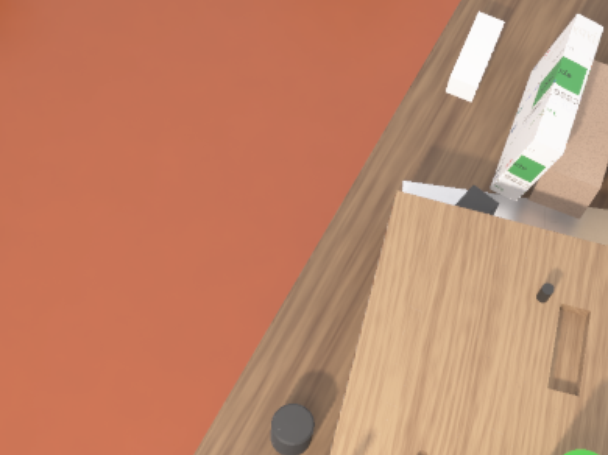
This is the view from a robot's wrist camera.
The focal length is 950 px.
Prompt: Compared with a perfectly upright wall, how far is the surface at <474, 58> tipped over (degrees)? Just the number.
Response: 90

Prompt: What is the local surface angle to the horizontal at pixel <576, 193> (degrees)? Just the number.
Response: 90

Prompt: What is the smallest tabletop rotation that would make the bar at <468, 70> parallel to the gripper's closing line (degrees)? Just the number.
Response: 67

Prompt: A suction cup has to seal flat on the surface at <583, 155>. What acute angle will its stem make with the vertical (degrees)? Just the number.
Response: 0

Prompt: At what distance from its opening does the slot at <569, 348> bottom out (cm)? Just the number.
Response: 1.0

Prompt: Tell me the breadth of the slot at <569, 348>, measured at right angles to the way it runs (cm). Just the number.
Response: 2.2

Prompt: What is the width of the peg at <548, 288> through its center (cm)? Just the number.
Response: 0.9

